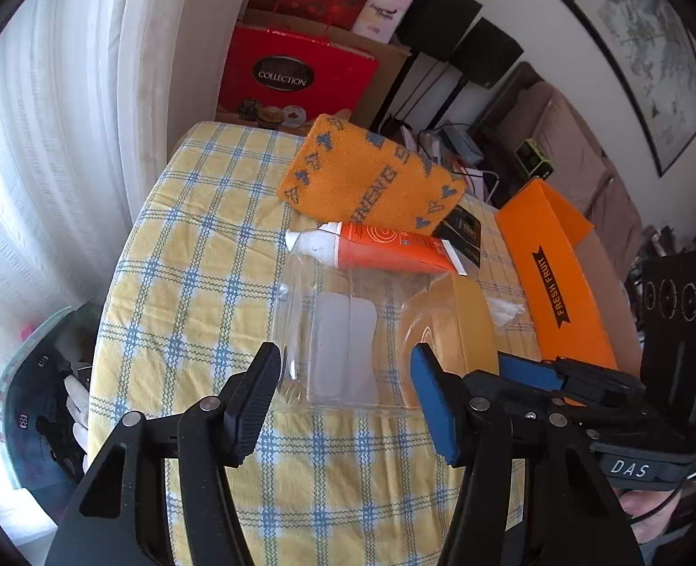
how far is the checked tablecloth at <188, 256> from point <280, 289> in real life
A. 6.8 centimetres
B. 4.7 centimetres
A
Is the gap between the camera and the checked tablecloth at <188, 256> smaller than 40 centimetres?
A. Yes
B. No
A
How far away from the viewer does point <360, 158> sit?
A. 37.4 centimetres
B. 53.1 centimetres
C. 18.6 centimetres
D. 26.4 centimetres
C
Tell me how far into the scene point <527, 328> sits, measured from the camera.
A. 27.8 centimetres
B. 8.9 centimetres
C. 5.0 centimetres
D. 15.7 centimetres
A
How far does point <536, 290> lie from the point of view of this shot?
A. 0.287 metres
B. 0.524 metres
A
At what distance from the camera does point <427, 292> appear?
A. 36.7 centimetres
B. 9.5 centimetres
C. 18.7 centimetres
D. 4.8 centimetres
C
